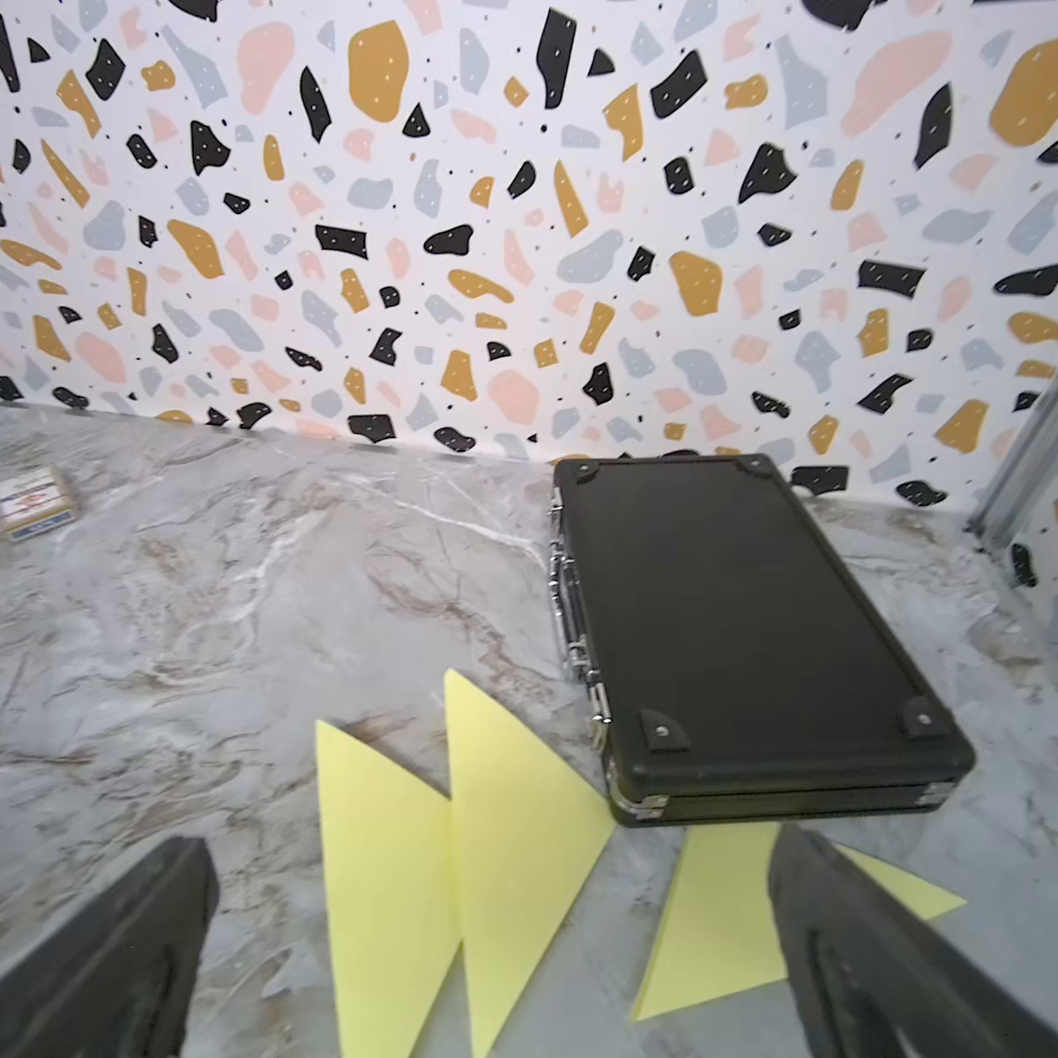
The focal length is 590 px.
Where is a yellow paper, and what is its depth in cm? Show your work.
Position in the image: (533, 824)
Opposite edges: (454, 864), (599, 856)
Apparent size = sqrt((599 - 454)**2 + (864 - 856)**2) = 145 px
Physical size ~ 8.6 cm
Distance = focal length * physical size / apparent size = 590 * 8.6 / 145 = 35.0 cm
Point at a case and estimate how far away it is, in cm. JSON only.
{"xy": [763, 703], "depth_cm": 36.0}
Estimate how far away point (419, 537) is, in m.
0.565
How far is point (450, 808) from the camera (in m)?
0.369
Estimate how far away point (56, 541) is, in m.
0.552
